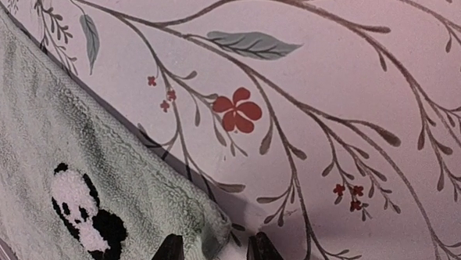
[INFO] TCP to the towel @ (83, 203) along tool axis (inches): 1.4
